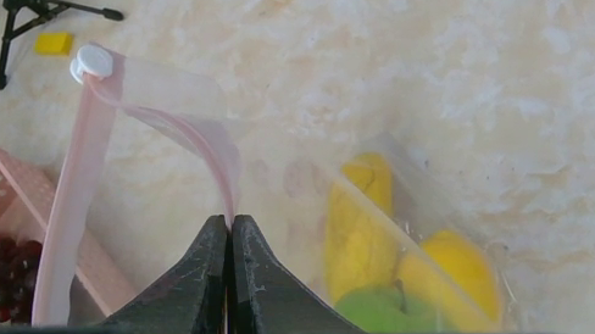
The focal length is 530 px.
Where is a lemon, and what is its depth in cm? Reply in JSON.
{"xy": [451, 271], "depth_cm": 34.3}
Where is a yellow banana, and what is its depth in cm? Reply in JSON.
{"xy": [363, 222], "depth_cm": 39.4}
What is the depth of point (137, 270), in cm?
50.0
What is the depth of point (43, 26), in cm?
66.9
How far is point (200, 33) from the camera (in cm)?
55.2
